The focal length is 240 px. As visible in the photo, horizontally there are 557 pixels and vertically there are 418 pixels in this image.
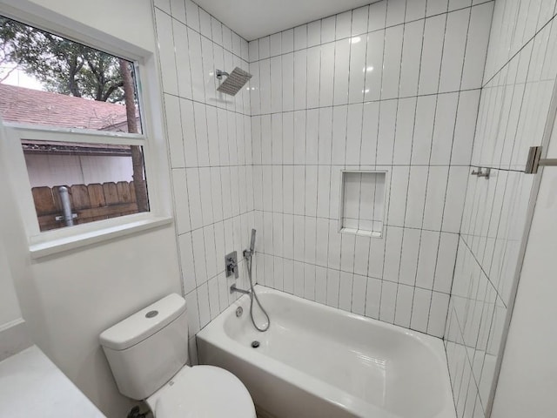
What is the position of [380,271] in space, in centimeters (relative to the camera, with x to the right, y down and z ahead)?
(74, 45, 171)

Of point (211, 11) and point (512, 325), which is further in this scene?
point (211, 11)

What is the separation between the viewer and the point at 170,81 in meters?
1.33

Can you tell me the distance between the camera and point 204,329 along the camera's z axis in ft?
5.52

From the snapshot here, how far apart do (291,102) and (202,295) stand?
5.11ft

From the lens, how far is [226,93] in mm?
1679

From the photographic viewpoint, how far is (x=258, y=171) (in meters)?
2.04

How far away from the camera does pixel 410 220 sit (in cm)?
156

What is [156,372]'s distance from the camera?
1.21 meters

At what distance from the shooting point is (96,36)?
106cm

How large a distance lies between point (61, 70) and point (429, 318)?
8.08ft

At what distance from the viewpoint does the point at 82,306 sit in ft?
3.45

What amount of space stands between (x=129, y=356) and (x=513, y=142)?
5.77ft

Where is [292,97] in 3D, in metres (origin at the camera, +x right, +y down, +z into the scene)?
(0.11, -0.84, 1.78)

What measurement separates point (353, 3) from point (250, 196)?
1.48 meters

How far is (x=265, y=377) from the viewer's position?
1380 millimetres

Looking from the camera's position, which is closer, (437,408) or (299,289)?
(437,408)

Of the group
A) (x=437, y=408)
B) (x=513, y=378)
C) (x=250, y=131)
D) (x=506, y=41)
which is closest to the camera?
(x=513, y=378)

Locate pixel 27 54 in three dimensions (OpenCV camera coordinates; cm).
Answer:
(-99, -61, 93)

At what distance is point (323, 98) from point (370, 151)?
50 centimetres

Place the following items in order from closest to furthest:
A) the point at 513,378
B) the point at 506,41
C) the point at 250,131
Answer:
the point at 513,378 < the point at 506,41 < the point at 250,131

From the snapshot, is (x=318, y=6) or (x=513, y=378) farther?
(x=318, y=6)

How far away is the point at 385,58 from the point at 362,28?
0.81ft
